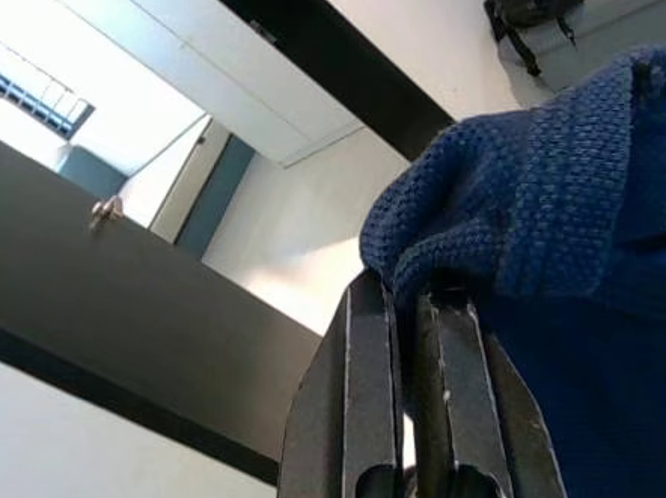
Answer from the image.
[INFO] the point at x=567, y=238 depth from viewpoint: 7.5 centimetres
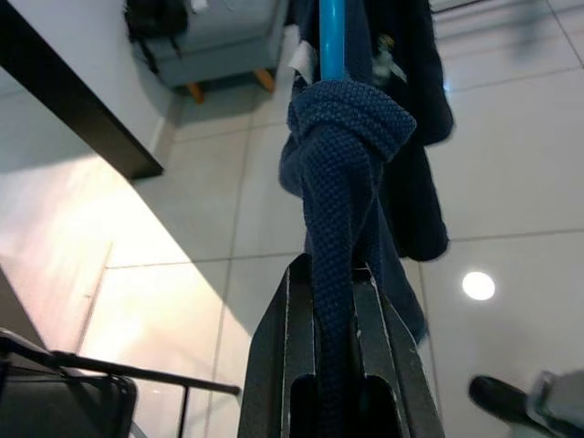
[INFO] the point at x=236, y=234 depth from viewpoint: 104.3 centimetres
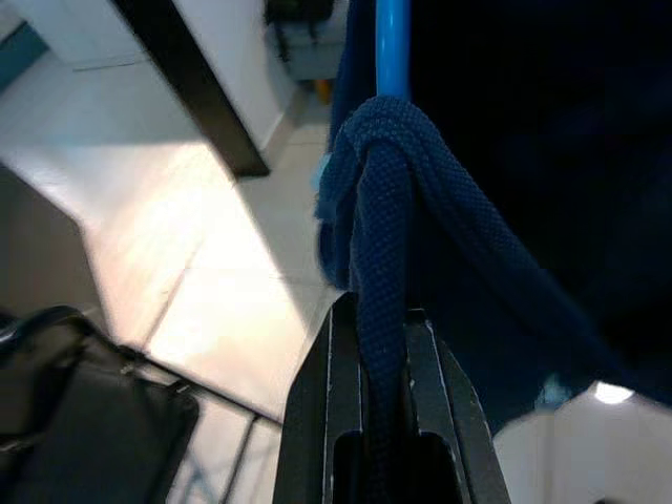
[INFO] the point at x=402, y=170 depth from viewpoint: 7.9 centimetres
